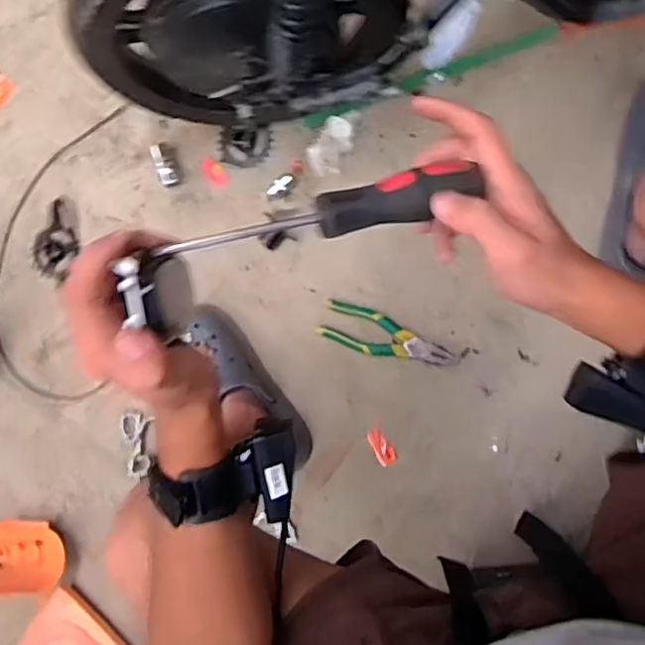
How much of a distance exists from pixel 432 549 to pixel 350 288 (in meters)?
0.391

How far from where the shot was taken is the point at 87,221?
1.008m

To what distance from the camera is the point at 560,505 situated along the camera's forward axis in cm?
86.7

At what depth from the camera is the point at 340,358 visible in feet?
3.010

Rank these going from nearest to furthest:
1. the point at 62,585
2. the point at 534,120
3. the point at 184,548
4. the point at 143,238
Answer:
the point at 143,238 < the point at 184,548 < the point at 534,120 < the point at 62,585

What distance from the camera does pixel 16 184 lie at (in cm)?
106.5

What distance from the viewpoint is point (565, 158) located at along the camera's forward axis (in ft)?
2.868

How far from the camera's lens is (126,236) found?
0.360 metres

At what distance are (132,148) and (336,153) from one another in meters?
0.330

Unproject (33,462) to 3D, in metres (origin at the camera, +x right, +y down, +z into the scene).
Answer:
(-0.461, 0.224, 1.011)

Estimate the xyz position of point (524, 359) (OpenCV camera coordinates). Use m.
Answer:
(0.278, 0.051, 0.875)

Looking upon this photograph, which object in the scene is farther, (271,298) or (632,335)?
(271,298)

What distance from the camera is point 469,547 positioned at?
34.96 inches

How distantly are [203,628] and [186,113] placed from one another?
686mm

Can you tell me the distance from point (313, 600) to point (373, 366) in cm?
43.3

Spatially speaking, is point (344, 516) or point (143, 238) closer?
point (143, 238)

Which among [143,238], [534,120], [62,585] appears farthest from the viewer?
[62,585]

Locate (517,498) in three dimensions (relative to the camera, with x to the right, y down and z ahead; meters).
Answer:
(0.269, 0.243, 0.875)

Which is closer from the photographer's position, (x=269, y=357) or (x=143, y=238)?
(x=143, y=238)

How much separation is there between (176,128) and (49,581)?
747mm

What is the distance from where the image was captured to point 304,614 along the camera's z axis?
49.9cm

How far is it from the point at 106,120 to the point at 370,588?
828 mm

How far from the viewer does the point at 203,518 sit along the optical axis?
415mm
